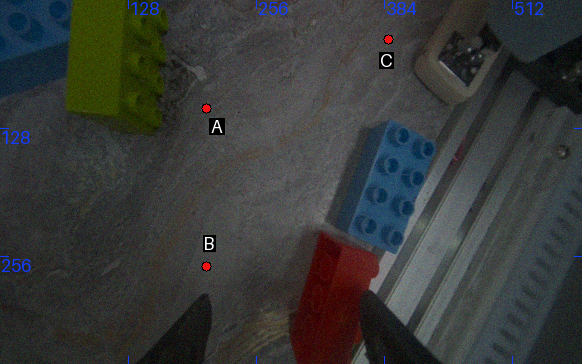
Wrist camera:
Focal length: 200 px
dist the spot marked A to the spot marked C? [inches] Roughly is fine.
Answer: I'd say 5 inches.
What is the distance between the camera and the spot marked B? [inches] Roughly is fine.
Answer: Looks like 5 inches.
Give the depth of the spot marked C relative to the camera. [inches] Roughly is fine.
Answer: The spot marked C sits about 5 inches away.
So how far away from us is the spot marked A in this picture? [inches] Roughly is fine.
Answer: I'd say 5 inches.
